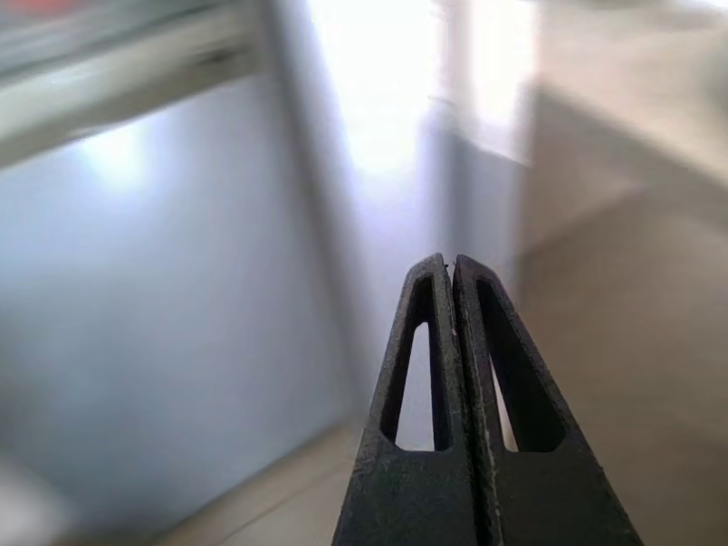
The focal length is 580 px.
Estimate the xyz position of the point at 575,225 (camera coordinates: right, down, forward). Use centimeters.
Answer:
(53.5, -11.9, 146.1)

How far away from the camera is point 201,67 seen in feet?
2.422

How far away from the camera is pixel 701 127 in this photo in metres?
0.413

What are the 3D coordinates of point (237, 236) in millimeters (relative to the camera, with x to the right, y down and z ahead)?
(-175, -49, 832)

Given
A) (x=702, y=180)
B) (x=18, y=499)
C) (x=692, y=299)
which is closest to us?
(x=702, y=180)

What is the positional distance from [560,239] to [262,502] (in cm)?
97.4

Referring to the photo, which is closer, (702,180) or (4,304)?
(702,180)

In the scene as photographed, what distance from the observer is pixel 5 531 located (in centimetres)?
98.4

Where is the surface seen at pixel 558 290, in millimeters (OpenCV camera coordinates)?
(477, 43, 1417)

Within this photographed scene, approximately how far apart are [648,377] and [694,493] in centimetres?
26.1

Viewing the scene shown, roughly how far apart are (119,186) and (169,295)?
0.180 meters

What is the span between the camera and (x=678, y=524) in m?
0.999

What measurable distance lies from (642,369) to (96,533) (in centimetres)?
111.8

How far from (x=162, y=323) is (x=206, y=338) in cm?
8.1

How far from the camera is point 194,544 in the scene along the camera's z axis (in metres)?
1.109

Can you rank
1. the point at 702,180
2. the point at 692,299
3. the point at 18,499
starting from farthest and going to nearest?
the point at 692,299 → the point at 18,499 → the point at 702,180

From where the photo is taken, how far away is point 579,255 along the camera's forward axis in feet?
4.854

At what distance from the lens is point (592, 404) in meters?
1.193

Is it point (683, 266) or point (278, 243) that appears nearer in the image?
point (278, 243)

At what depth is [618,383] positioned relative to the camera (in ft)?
3.993

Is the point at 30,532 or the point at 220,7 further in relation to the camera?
the point at 30,532

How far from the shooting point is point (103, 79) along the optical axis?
2.279ft

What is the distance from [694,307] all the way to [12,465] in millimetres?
1370
